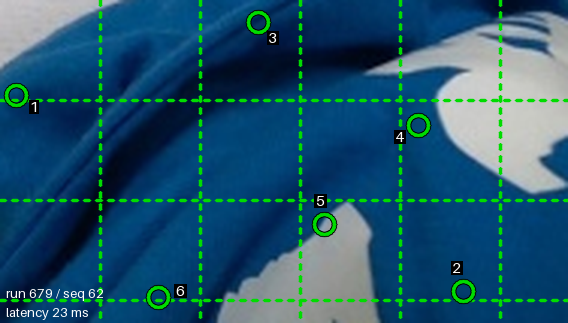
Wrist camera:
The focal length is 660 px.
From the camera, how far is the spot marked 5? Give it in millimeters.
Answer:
75
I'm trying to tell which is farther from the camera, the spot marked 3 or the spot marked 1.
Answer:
spot marked 1
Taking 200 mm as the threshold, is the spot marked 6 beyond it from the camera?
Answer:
No
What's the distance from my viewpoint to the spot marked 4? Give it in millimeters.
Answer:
76
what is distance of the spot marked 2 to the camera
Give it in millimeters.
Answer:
68
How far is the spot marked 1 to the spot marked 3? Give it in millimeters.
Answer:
53
